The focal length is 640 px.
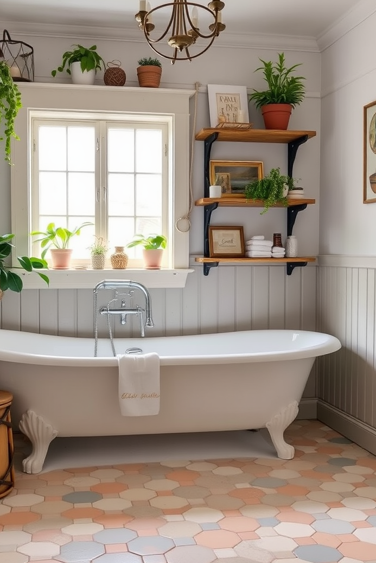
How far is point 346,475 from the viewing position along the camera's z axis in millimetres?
3331

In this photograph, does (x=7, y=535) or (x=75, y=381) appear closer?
(x=7, y=535)

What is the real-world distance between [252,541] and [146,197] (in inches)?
97.5

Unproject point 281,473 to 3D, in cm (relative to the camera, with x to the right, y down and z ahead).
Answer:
(49, 101, 335)

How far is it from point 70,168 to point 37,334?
1.12 meters

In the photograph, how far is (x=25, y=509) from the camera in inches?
110

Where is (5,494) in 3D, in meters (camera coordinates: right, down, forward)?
(-0.86, 1.01, 2.95)

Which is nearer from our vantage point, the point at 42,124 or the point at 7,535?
the point at 7,535

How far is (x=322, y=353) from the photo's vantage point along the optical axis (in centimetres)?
351

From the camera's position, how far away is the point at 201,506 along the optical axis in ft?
9.41

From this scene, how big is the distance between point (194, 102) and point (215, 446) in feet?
7.36

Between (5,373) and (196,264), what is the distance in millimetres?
1607

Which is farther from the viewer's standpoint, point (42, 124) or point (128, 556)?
point (42, 124)

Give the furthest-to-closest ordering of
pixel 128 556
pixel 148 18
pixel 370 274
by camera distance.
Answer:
1. pixel 370 274
2. pixel 148 18
3. pixel 128 556

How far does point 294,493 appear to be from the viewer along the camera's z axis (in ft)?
10.0

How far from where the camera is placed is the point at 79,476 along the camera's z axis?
3.23 metres

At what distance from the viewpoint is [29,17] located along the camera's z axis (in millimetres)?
3951

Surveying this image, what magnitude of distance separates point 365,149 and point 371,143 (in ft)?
0.20

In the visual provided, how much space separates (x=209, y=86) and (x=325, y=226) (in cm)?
123

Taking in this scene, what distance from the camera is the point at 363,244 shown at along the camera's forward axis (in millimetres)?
3927

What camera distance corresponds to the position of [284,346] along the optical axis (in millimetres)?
4040

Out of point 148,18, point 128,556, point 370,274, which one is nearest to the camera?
point 128,556

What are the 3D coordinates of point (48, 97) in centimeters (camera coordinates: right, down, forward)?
(-88, -116, 403)
